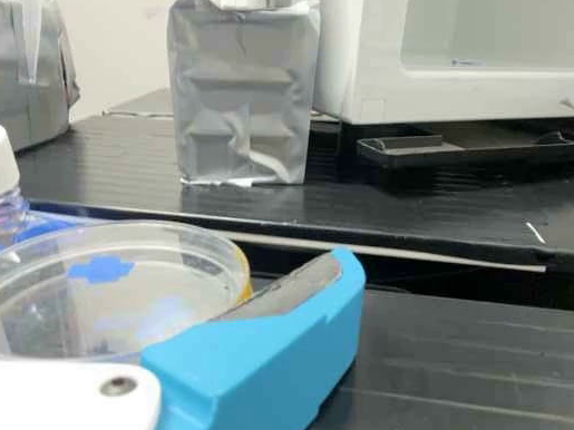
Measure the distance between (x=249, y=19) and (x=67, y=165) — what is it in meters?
0.185

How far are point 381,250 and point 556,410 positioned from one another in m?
0.140

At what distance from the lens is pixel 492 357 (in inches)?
6.07

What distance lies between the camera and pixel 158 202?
30.8 cm

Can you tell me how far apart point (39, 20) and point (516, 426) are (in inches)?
14.04

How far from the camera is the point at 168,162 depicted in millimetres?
392

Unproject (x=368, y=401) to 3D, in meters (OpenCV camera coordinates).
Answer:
(0.022, 0.051, 0.135)

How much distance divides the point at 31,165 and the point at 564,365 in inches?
14.44

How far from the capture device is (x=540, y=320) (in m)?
0.175

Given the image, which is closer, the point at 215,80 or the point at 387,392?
the point at 387,392

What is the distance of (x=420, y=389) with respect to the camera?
14.0cm

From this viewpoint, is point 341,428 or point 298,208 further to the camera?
point 298,208

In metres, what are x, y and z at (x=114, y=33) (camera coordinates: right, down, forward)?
(-0.479, -0.503, 1.340)

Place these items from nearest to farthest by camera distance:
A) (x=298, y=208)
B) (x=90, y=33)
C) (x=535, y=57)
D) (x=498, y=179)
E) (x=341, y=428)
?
(x=341, y=428) < (x=298, y=208) < (x=498, y=179) < (x=535, y=57) < (x=90, y=33)

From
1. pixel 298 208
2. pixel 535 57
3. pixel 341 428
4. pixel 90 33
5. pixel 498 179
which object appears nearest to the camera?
pixel 341 428

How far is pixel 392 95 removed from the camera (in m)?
0.340

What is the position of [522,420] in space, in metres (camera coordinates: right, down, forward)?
(0.062, 0.054, 0.131)

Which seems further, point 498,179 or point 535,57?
point 535,57

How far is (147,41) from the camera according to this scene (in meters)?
1.345

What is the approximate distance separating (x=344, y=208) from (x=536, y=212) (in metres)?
0.115

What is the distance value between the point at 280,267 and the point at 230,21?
0.155 metres

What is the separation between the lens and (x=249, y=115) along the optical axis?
0.324 metres

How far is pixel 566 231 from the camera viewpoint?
274 mm
